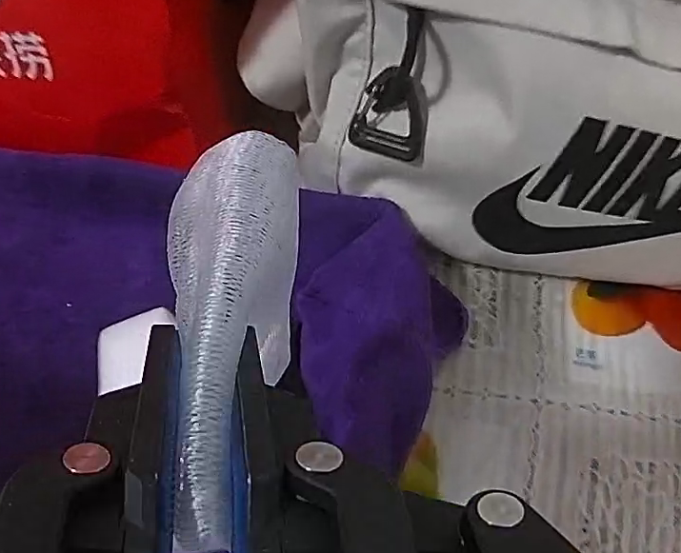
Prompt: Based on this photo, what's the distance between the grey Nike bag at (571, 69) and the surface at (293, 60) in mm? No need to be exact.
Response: 128mm

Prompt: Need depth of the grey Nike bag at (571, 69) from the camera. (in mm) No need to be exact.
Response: 207mm

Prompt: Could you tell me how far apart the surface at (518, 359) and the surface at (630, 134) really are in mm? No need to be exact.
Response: 111mm

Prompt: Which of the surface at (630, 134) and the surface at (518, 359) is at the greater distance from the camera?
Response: the surface at (518, 359)

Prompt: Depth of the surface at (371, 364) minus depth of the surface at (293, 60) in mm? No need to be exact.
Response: -45mm

